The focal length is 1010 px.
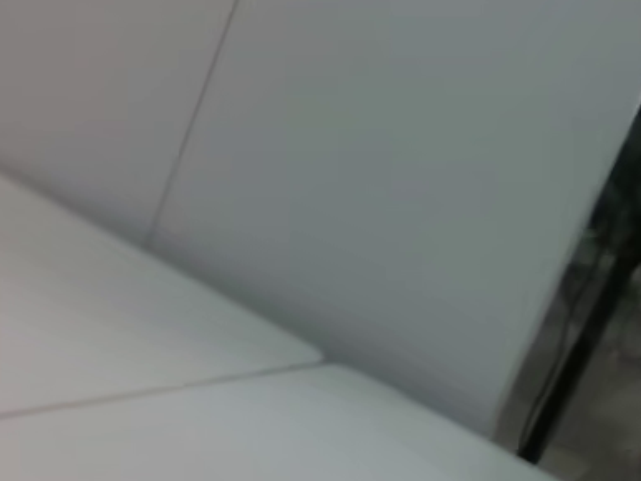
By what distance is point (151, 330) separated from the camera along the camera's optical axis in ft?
2.475

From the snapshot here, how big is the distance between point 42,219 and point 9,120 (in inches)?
6.72

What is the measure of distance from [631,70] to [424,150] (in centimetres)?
18.4

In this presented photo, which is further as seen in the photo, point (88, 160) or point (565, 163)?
point (88, 160)

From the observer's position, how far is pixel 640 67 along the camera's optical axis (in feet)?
2.664

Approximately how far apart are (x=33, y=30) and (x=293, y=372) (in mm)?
490

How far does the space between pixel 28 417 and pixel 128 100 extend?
524mm

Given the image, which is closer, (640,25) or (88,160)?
(640,25)

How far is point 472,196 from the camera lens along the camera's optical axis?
0.863 metres

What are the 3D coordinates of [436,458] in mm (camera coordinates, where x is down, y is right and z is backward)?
(158, 84, -721)

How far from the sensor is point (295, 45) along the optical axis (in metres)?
0.935

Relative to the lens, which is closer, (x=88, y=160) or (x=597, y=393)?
(x=88, y=160)

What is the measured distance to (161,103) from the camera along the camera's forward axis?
99.3 cm

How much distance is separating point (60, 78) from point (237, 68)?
0.199 metres

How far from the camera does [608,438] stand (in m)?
3.444

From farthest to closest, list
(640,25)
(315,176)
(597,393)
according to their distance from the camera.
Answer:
(597,393) > (315,176) > (640,25)

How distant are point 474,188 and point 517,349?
0.143 meters

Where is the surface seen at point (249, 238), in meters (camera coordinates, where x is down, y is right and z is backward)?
(-0.002, -0.067, -0.948)

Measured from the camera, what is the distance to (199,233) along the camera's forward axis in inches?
38.22

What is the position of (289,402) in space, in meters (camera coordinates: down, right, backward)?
(0.115, -0.022, -0.716)

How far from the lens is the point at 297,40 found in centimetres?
93.5

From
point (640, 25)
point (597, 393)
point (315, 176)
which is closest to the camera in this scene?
point (640, 25)

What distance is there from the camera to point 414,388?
0.878 meters
